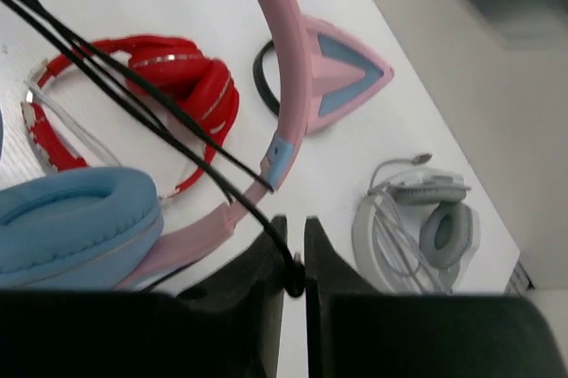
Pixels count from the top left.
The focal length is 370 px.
Prompt: left or right to line up w/ the headphones near (398, 263)? Reply in plain English.
Response: Measured against the claw, the headphones near (398, 263) lies right.

Prompt: Would moving the gripper 0.1 meters in its pointing direction leave it still before the headphones near (398, 263)?
Response: yep

